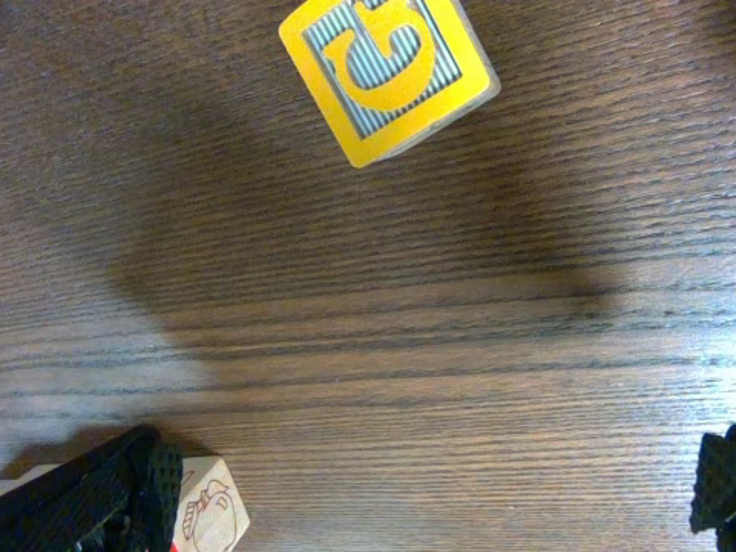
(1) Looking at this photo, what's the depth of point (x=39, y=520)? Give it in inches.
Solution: 3 inches
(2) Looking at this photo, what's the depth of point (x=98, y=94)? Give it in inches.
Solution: 6 inches
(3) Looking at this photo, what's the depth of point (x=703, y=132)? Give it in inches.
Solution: 4 inches
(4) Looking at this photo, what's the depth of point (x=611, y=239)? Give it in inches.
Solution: 5 inches
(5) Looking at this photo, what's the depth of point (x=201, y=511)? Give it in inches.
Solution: 6 inches
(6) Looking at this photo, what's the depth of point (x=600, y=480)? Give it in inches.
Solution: 5 inches
